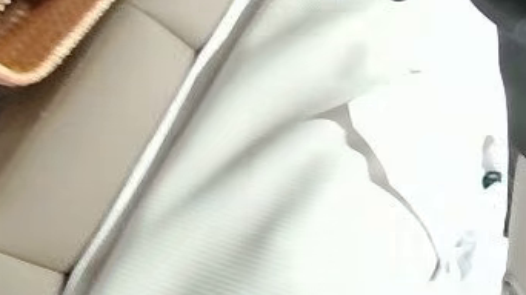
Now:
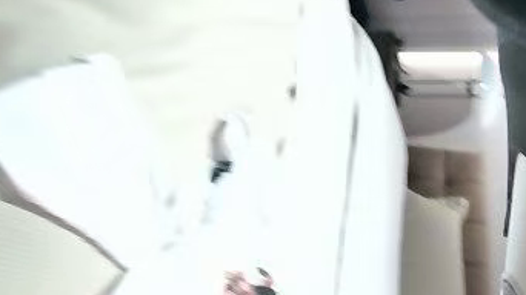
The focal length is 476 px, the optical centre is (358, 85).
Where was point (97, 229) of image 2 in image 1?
[426, 225]
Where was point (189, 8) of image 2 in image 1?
[477, 28]
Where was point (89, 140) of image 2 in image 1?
[421, 144]
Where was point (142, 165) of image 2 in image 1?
[452, 171]
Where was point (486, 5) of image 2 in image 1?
on the gripper
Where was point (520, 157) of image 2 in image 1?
on the gripper
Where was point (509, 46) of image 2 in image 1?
on the gripper
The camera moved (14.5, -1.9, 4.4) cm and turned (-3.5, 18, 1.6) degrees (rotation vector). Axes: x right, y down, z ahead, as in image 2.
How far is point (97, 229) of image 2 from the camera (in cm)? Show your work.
Match in image 1: (426, 225)
Lens distortion: small
With the camera's turn undone = (426, 225) rotated by (3.5, -18, -1.6) degrees = (279, 194)
Parallax in x = 279 - 97 = 182 px
Pixels from centre = 279 - 358 = -79 px
Depth = (focal length * move right - pixels from centre * move ahead) / parallax = (476 * 14.5 - (-79) * 4.4) / 182 = (6902 - (-347.6)) / 182 = 7249.6 / 182 = 39.8 cm
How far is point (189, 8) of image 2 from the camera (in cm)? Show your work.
Match in image 1: (477, 28)
Lens distortion: small
With the camera's turn undone = (477, 28) rotated by (3.5, -18, -1.6) degrees = (323, -1)
Parallax in x = 323 - 189 = 134 px
Pixels from centre = 323 - 358 = -35 px
Depth = (focal length * move right - pixels from centre * move ahead) / parallax = (476 * 14.5 - (-35) * 4.4) / 134 = (6902 - (-154)) / 134 = 7056 / 134 = 52.7 cm
